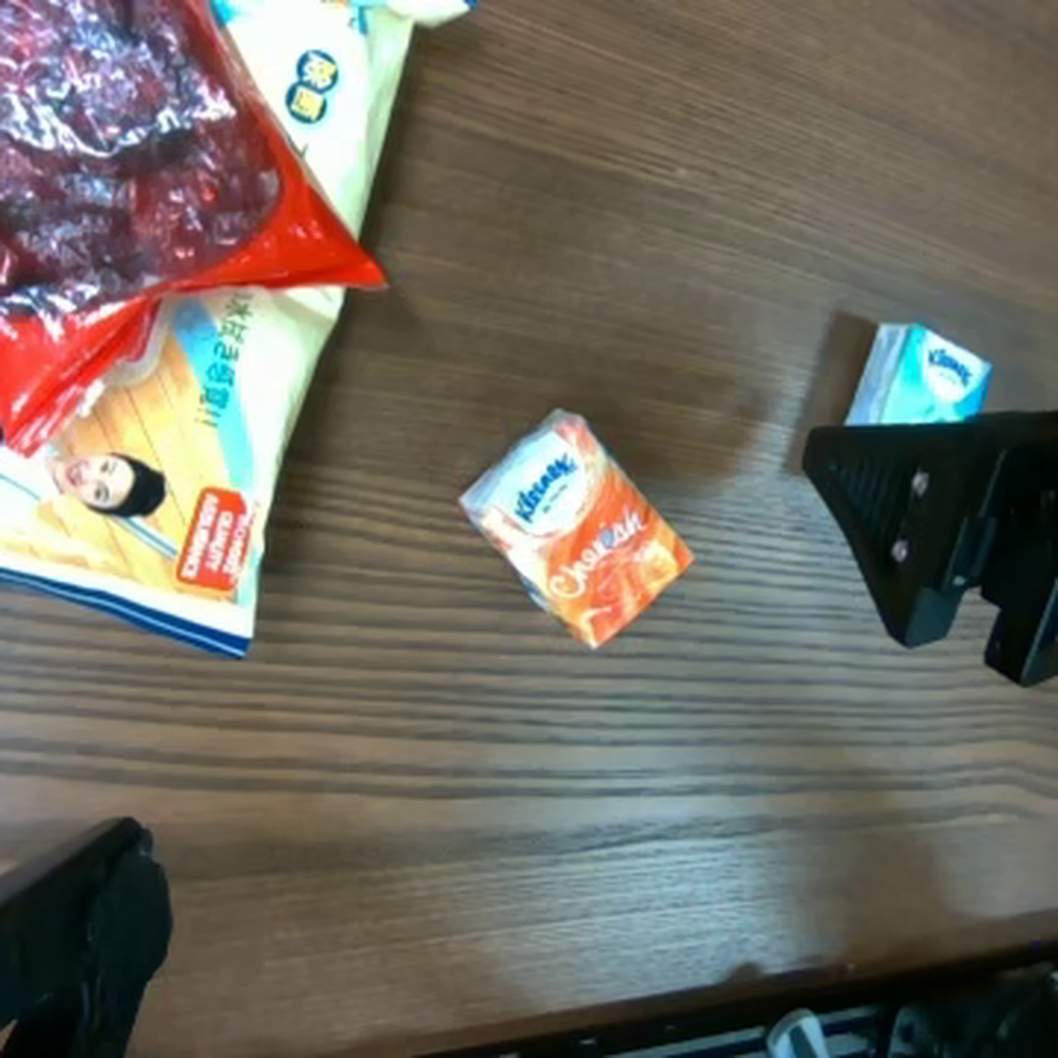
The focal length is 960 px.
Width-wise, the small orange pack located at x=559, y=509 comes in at 2.0 in.
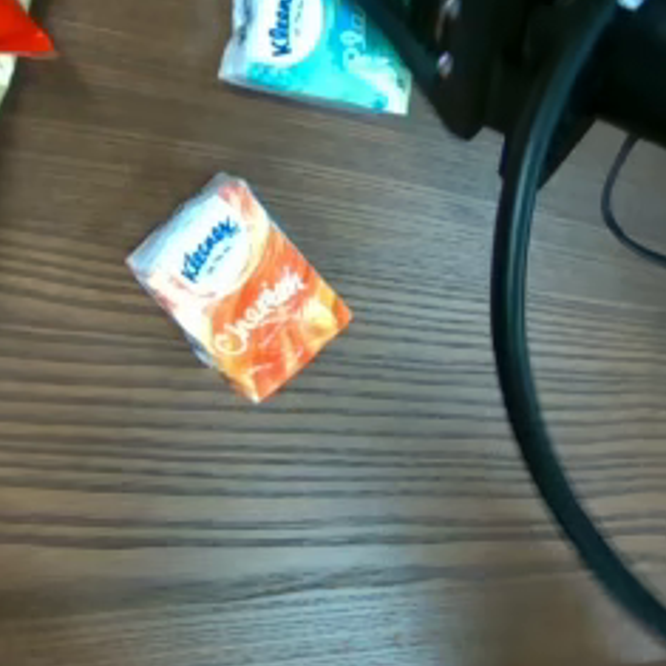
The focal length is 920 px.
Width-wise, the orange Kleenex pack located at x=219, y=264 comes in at 2.0 in.
